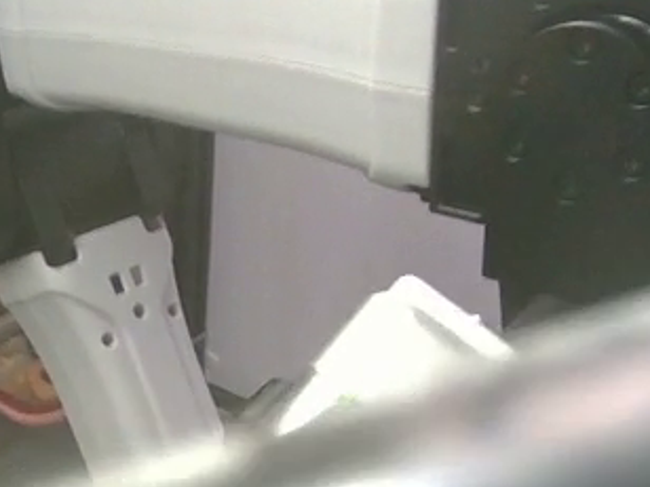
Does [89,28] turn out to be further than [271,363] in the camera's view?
No

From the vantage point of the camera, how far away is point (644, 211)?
17.8 centimetres

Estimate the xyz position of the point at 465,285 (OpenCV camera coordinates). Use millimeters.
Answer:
(93, 30, 642)

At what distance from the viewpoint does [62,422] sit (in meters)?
0.727

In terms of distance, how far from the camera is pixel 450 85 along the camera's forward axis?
201 millimetres

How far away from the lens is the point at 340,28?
22.0 cm

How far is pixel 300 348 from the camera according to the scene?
73.5 centimetres

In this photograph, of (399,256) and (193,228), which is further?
(193,228)

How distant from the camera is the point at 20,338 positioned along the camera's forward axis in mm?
798

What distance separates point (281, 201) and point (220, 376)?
0.602ft

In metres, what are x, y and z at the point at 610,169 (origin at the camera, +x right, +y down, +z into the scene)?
(0.052, -0.013, 0.180)

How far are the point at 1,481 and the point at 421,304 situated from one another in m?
0.626

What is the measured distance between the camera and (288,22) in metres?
0.231

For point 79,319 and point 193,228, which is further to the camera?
point 193,228

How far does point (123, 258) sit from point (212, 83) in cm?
12.9

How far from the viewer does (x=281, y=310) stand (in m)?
0.733

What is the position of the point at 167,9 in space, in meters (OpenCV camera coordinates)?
(-0.045, -0.065, 0.259)

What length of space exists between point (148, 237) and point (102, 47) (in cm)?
10.9

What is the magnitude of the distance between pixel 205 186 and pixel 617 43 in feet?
1.881

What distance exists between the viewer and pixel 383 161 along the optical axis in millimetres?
220

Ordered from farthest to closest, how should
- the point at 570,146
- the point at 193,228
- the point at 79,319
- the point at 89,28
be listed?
the point at 193,228
the point at 79,319
the point at 89,28
the point at 570,146

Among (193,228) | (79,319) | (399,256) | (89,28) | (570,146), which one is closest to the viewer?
(570,146)

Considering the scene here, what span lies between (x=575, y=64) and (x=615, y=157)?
0.019 m
